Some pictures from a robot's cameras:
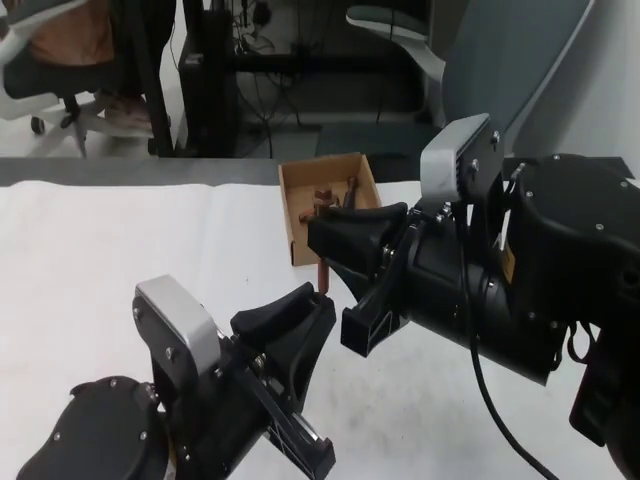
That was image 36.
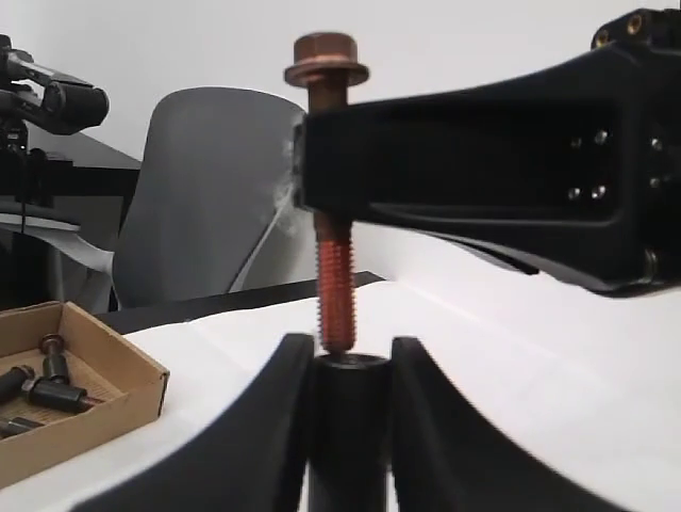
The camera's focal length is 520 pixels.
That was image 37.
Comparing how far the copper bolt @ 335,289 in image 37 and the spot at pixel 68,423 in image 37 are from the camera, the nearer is the copper bolt @ 335,289 in image 37.
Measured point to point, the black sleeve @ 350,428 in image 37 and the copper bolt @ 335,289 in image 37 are 3 centimetres apart.
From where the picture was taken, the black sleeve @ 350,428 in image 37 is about 10 centimetres away.
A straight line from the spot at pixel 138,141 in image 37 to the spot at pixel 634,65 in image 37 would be 140 centimetres long.
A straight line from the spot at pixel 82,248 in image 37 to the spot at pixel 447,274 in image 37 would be 84 centimetres long.
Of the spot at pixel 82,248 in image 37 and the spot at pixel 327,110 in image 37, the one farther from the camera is the spot at pixel 82,248 in image 37.
